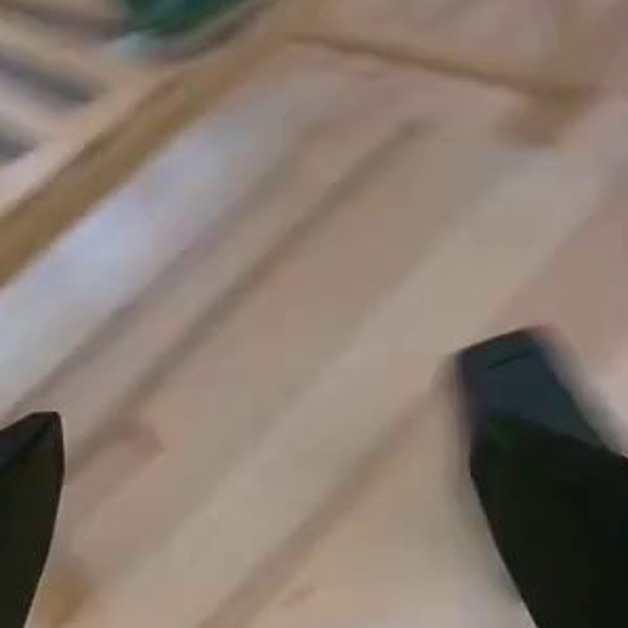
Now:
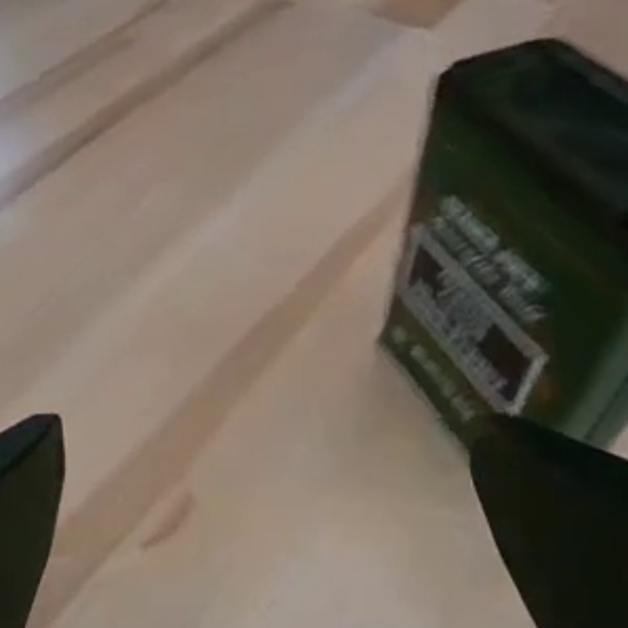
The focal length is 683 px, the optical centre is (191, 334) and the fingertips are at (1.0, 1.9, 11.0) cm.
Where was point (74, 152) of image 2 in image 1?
[250, 291]
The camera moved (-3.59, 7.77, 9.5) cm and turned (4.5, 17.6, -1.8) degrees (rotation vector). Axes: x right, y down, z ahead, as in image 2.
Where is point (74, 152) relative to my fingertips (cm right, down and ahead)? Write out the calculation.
Match in image 1: (250, 291)
Lens distortion: small
Corrected for the turn = (250, 291) rotated by (-4.5, -17.6, 1.8) degrees = (38, 343)
Shift in y = 343 - 152 = 191 px
Pixels from centre = 343 - 334 = 9 px
Depth = (focal length * move down - pixels from centre * move ahead) / shift = (683 * 7.77 - 9 * 9.5) / 191 = (5306.91 - 85.5) / 191 = 5221.41 / 191 = 27.3 cm
Right of the camera = (x - centre x) * depth / focal length = (74 - 191) * 27.3 / 683 = -4.7 cm
Down from the camera = (y - centre y) * depth / focal length = (152 - 334) * 27.3 / 683 = -7.3 cm
From the fingertips = (right, down, depth) - fingertips = (-4.7, -7.3, 27.3) - (1.0, 1.9, 11.0) = (-5.7, -9.2, 16.3) cm
Would closing now pinch that exact spot? no
